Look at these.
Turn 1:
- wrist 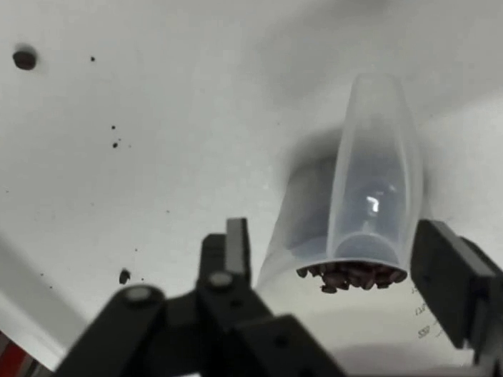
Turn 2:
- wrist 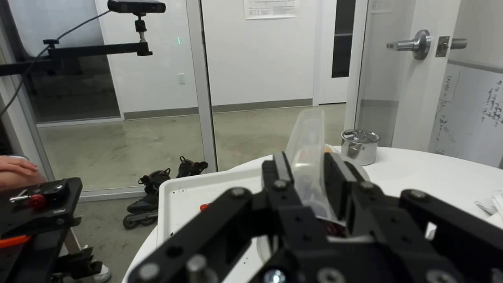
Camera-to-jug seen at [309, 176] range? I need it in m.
around 0.168 m
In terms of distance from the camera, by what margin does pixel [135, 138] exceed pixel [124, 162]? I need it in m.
around 0.338 m
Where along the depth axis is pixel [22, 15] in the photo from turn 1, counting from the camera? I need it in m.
around 0.238 m
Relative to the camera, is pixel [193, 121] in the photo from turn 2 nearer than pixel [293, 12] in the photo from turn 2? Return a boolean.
true
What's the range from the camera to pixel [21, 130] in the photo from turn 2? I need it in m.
around 1.698 m
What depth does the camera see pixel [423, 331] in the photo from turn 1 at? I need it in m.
around 0.324 m
